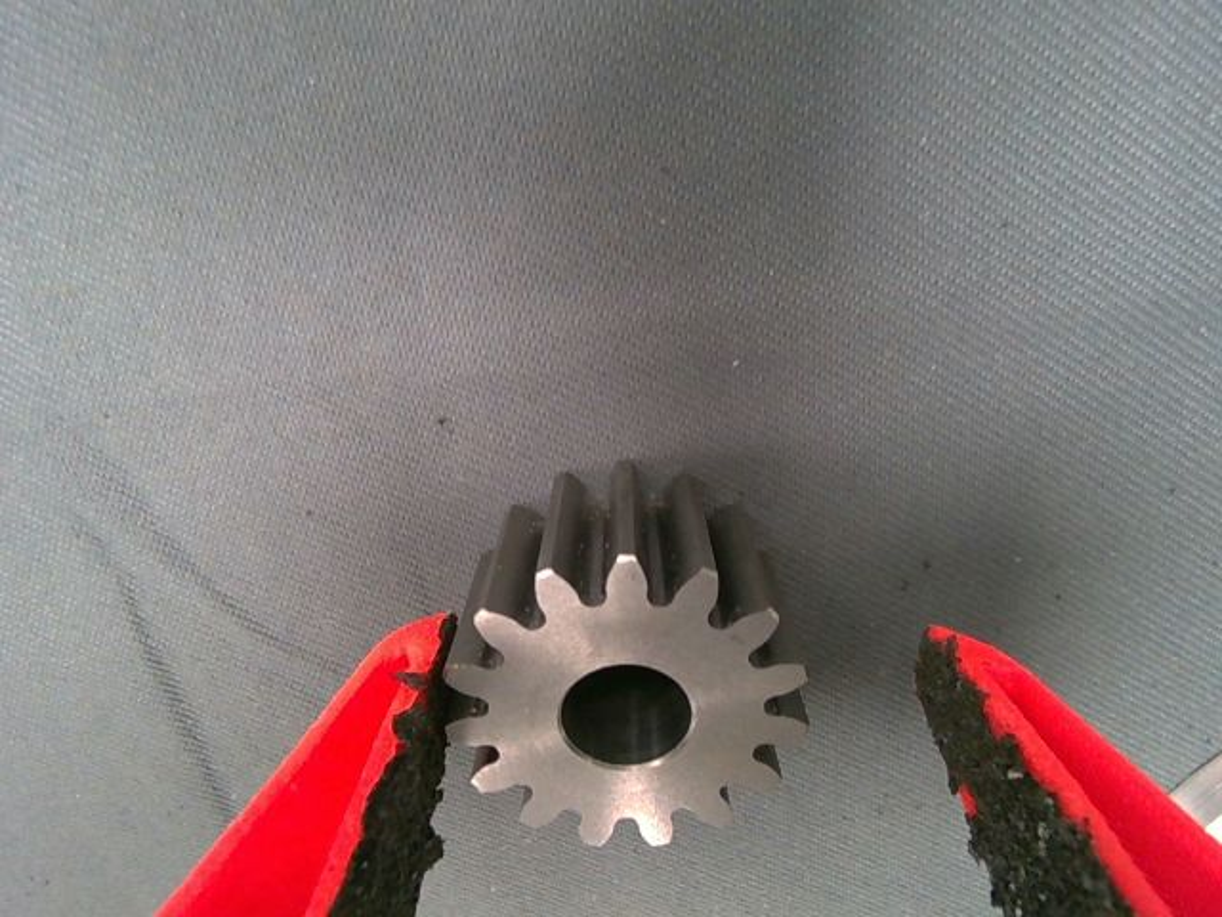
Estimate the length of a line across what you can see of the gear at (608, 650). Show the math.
True span ≈ 4.3 cm
Edges: (552, 493), (672, 827)
Apparent span = √((672 - 552)² + (827 - 493)²) = 355 px
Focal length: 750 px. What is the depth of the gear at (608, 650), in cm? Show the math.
Distance from the camera = focal length × true span / apparent span = 750 × 4.3 / 355 = 9.1 cm
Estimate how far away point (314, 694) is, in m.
0.12
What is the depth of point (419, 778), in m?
0.07
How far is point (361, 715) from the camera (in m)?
0.07
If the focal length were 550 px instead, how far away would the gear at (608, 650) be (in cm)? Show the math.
Distance from the camera = focal length × true span / apparent span = 550 × 4.3 / 355 = 6.7 cm
